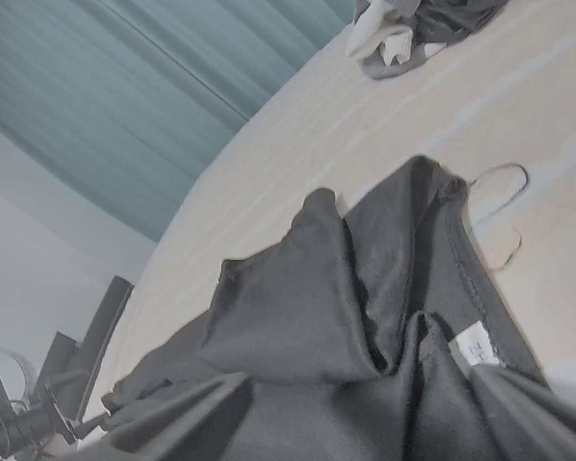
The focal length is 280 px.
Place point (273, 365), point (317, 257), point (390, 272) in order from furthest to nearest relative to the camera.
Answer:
point (317, 257) > point (273, 365) > point (390, 272)

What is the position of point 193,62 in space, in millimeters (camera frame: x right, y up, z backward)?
(-574, 937, -1490)

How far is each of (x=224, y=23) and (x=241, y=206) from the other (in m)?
1.40

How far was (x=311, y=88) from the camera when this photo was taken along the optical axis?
0.59 metres

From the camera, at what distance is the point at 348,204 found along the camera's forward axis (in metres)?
0.20

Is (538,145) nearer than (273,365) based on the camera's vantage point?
Yes

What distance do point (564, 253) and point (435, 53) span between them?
0.25 metres

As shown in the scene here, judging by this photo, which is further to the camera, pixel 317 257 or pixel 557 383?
pixel 317 257

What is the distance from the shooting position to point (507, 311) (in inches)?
3.05

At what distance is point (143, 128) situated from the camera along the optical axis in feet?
6.02

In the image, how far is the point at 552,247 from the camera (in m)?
0.07

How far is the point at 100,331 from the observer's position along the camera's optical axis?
2.06 m

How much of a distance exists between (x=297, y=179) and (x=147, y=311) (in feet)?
1.72

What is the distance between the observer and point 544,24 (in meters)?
0.12

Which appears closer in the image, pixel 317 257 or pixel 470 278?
pixel 470 278

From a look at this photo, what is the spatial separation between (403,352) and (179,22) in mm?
1821

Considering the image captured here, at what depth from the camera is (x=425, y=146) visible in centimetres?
16.2

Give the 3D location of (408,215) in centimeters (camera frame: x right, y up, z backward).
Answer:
(5.6, 0.7, -12.4)

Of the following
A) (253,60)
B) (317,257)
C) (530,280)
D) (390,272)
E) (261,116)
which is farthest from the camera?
(253,60)

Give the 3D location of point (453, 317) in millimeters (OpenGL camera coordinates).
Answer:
(62, -34, -93)

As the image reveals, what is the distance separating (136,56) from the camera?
4.895ft

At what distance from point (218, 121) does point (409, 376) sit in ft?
6.12

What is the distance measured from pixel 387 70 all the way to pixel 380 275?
25.1 centimetres
